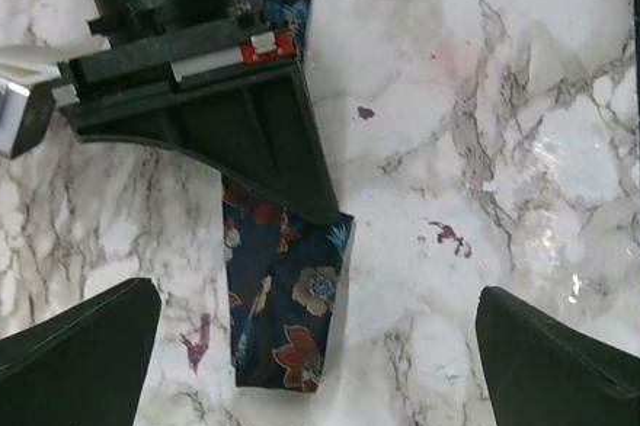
Prompt: Report the distance the fabric at (282, 259) lies ahead of the fingertips along the gripper's heading. I need it in inches. Answer in JSON.
Response: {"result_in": 3.2}

Prompt: Does the end effector need a leftward or rightward shift to align with the fabric at (282, 259)? Answer in JSON.
Response: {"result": "left"}

